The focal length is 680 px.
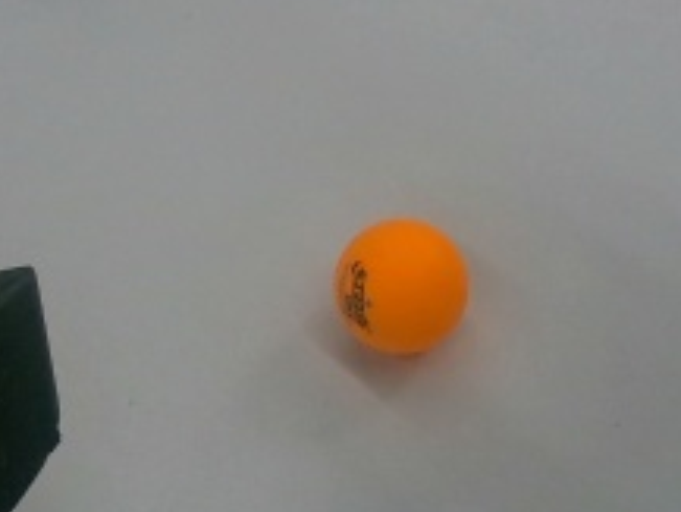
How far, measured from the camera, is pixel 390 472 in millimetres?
193

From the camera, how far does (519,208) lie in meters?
0.24

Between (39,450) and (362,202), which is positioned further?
(362,202)

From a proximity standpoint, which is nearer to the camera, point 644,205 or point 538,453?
point 538,453

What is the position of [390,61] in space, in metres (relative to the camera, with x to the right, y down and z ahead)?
(0.021, -0.082, 0.294)

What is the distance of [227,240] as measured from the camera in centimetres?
24.6

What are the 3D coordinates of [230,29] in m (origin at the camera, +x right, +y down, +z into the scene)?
(-0.049, -0.101, 0.313)

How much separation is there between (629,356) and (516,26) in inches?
6.30

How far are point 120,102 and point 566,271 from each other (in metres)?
0.19

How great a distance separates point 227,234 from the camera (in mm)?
247

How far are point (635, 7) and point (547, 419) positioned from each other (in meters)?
0.20

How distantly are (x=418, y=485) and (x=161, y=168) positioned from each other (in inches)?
6.12

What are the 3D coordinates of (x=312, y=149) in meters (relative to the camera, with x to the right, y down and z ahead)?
(-0.011, -0.041, 0.268)

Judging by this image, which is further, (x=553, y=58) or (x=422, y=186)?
(x=553, y=58)

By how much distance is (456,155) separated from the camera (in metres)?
0.26

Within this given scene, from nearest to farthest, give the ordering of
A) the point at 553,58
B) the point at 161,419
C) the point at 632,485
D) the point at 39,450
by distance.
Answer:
the point at 39,450 → the point at 632,485 → the point at 161,419 → the point at 553,58

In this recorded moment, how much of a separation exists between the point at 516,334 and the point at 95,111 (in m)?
0.19

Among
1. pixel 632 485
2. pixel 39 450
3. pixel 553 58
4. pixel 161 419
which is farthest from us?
pixel 553 58

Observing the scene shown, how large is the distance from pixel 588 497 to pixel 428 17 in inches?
8.44

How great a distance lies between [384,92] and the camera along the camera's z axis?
28.3 cm

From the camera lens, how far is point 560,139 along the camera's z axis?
261mm

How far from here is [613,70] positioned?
281 mm

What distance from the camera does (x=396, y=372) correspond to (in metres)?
0.21
